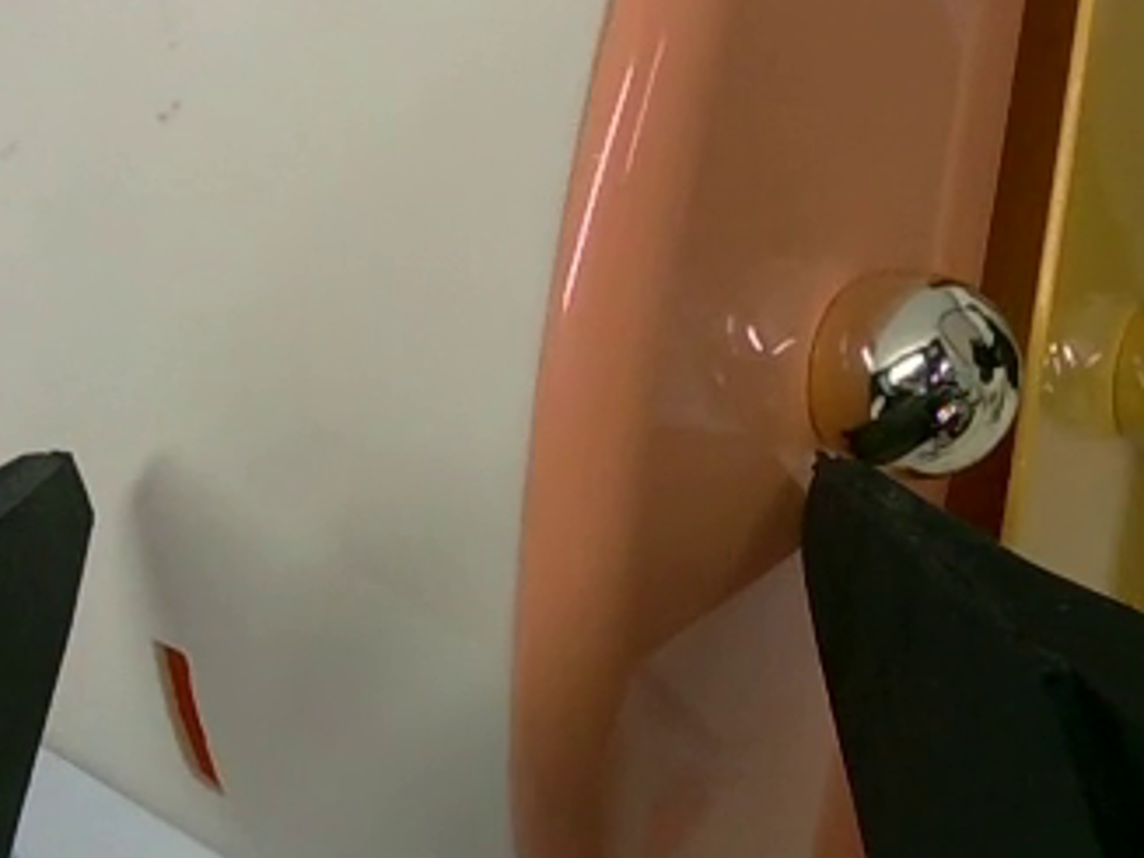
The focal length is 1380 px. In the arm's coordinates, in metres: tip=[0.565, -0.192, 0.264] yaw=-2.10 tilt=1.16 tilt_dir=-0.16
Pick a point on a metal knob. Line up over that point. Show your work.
Metal knob: at (918, 365)
Going straight down, the gripper lands at: (430, 484)
Gap right in the image ≈ 0.045 m
Gap up in the image ≈ 0.011 m
Image right, in the arm's axes = (cos(yaw), sin(yaw)) = (cos(-2.10), sin(-2.10)) = (-0.505, -0.863)
Image up, in the arm's axes = (-sin(yaw), cos(yaw)) = (0.863, -0.505)
Move = gap right × image right + gap up × image up = 0.045 × (-0.505, -0.863) + 0.011 × (0.863, -0.505) = (-0.013, -0.044) m
New position = tip + move = (0.565, -0.192) + (-0.013, -0.044) = (0.552, -0.236) m
Length of the move = √((-0.013)² + (-0.044)²) = 0.046 m
Lined up before the move (within 0.02 m)? 0.046 ≥ 0.02, so no
